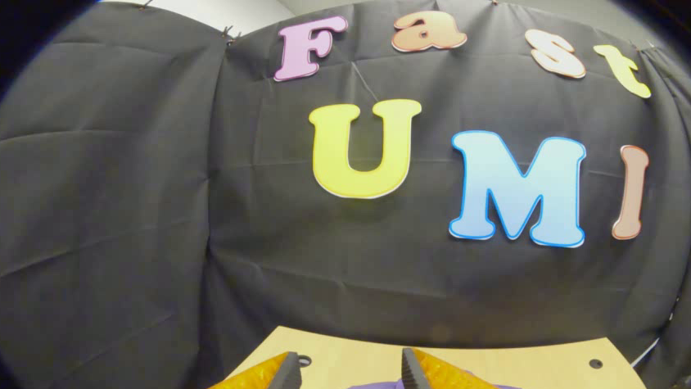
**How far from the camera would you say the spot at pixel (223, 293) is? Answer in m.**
approx. 0.932 m

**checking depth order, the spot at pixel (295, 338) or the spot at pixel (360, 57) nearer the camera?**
the spot at pixel (295, 338)

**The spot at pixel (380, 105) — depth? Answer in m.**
approx. 0.765 m

